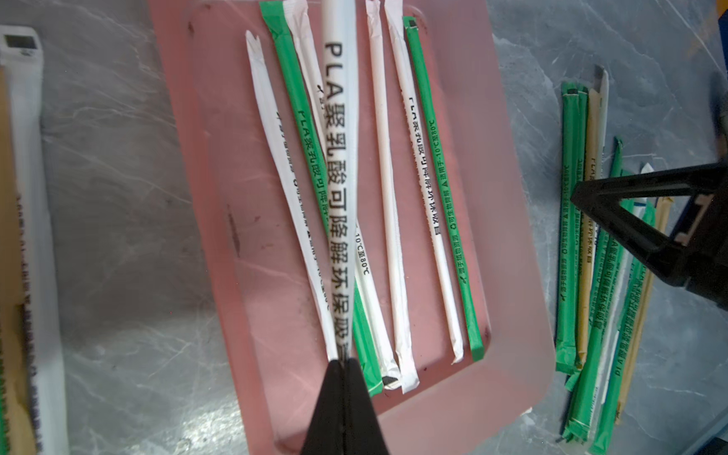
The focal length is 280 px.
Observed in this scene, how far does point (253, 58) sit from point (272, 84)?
0.016 metres

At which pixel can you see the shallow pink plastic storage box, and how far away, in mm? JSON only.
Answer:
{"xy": [514, 272], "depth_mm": 203}

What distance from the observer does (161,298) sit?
0.456 feet

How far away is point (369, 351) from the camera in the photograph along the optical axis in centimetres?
17.5

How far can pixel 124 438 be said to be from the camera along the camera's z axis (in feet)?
0.435

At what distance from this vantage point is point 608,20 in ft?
1.003

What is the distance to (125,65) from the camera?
0.133 meters

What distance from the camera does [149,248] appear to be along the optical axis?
13.7 cm

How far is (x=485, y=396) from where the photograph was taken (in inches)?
7.70

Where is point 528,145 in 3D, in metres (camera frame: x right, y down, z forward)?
(0.141, -0.067, 0.250)

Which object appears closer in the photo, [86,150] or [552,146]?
[86,150]

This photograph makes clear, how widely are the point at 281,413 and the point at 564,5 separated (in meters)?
0.402

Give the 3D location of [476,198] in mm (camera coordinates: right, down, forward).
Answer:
(83, -21, 216)

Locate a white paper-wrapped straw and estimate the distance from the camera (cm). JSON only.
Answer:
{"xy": [340, 142], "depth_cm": 8.3}

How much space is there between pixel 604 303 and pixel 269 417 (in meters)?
0.302

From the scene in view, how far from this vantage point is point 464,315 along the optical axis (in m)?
0.214

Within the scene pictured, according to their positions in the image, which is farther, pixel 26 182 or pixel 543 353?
pixel 543 353

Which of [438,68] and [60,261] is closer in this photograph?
[60,261]

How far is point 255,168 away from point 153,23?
0.087 metres
